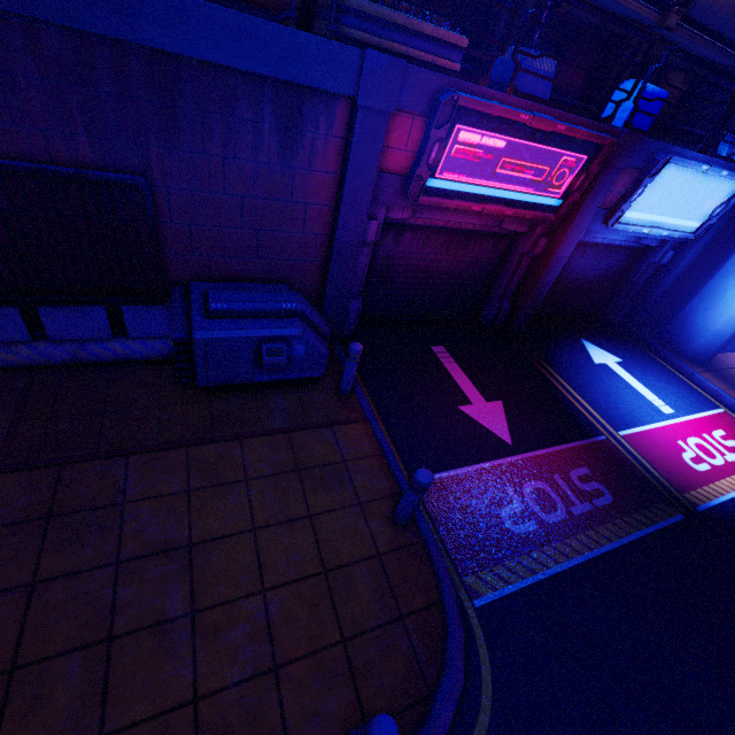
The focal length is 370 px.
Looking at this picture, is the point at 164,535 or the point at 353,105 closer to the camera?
the point at 164,535

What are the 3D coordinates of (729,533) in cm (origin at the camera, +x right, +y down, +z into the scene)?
(635, 291, 644)

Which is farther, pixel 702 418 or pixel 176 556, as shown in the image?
pixel 702 418

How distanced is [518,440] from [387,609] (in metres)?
4.11

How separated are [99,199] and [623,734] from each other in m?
8.97

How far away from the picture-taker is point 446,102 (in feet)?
16.8

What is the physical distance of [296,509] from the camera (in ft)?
15.7

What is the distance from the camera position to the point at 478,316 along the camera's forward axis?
1023 centimetres

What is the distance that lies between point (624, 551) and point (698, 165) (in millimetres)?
7858

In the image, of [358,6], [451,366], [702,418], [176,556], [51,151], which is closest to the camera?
[176,556]

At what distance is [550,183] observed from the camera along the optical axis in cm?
688

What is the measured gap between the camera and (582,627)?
468 cm

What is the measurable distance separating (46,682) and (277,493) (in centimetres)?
255

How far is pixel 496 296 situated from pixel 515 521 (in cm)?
586

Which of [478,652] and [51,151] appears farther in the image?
[51,151]

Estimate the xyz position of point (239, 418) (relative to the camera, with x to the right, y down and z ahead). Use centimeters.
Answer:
(-198, 79, 568)

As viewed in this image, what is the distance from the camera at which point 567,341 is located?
1054cm

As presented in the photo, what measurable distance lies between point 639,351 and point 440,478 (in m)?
9.00

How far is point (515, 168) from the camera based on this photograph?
6.38 m

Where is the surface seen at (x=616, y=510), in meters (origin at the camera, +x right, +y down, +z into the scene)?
(4.23, 2.43, 6.25)

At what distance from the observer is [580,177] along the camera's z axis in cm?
696

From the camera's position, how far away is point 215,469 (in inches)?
195

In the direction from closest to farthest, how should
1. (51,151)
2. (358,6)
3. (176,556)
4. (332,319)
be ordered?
(176,556) < (51,151) < (358,6) < (332,319)
